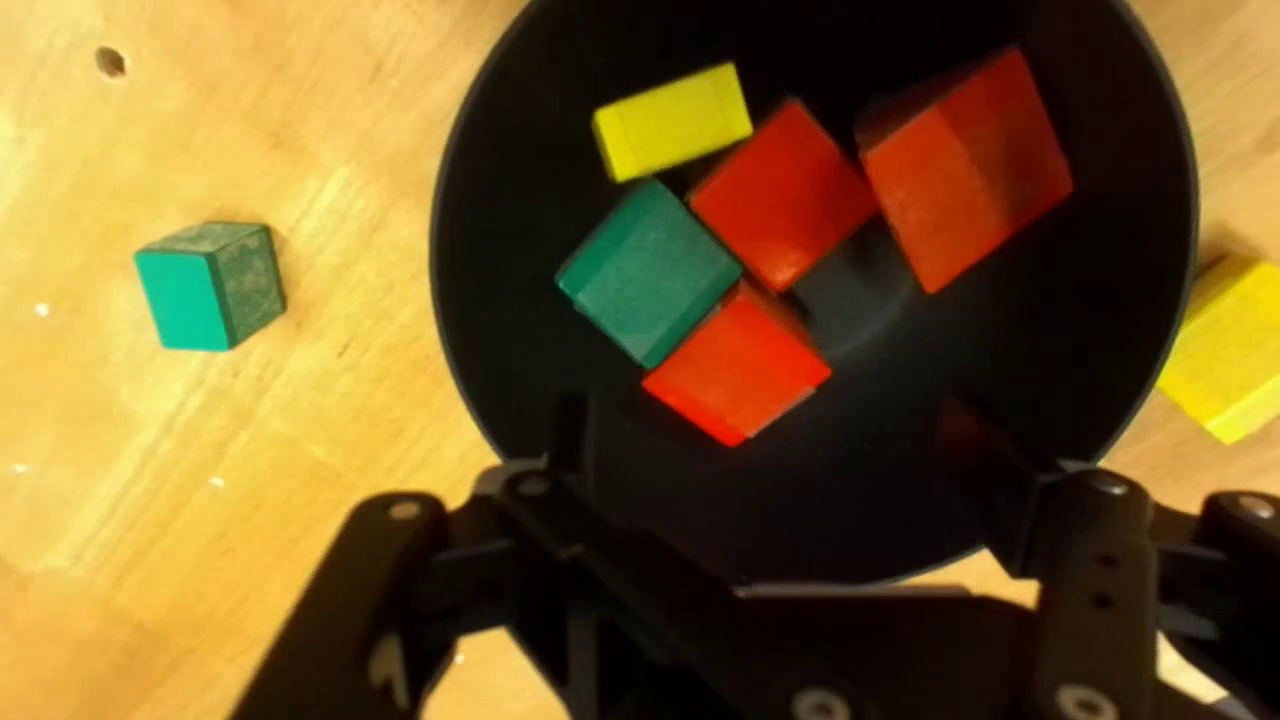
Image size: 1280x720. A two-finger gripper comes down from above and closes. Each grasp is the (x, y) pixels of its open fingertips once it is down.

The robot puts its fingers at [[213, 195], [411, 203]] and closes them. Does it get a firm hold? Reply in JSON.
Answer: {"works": false, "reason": "slips"}

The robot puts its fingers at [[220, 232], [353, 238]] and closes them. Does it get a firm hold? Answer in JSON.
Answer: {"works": false, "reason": "finger_hits_object"}

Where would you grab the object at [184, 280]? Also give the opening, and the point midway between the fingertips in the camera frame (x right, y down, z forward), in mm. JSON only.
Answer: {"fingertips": [[217, 159], [246, 372]], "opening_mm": 77, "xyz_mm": [-139, -31, 249]}

